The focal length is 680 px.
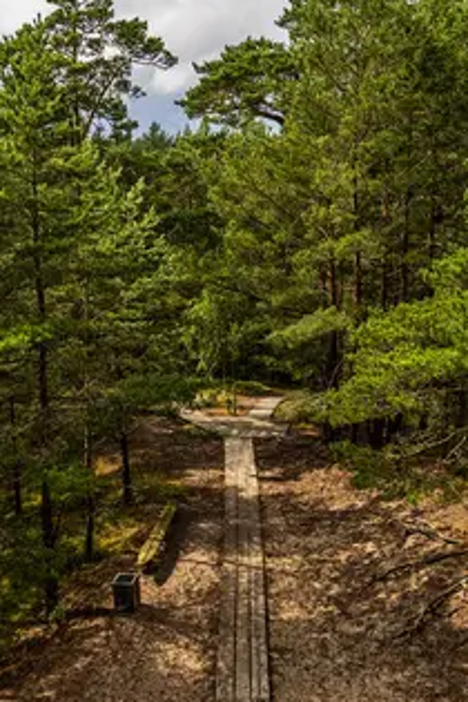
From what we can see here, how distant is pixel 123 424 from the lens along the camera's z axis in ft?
59.3

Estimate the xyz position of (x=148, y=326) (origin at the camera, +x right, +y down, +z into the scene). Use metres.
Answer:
(-2.36, -0.67, 19.08)

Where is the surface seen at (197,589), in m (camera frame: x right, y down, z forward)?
(-0.82, 5.39, 15.27)

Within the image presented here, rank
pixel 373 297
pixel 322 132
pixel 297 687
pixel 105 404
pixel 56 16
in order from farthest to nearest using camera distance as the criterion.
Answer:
pixel 56 16 > pixel 373 297 > pixel 322 132 > pixel 105 404 > pixel 297 687

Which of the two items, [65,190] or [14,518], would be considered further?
[14,518]

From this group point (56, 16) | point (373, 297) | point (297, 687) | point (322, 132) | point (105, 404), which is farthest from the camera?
point (56, 16)

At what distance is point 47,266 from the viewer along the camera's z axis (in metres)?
14.0

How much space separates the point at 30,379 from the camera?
15444 mm

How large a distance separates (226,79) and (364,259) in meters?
14.1

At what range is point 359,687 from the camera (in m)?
11.5

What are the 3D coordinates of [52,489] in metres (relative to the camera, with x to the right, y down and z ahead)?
(-3.63, 2.78, 13.77)

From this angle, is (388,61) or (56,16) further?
(56,16)

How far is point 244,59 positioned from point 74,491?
22252mm

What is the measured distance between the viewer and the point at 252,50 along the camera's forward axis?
2960 centimetres

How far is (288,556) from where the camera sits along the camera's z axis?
16.6m

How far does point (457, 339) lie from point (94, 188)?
1140cm

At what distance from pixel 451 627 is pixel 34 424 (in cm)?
896

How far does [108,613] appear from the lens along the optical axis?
14.4 metres

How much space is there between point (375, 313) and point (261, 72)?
56.0 ft

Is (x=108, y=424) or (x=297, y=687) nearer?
(x=297, y=687)

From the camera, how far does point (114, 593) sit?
14384 mm

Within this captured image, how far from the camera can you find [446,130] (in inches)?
705

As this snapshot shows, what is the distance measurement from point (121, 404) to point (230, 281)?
991cm
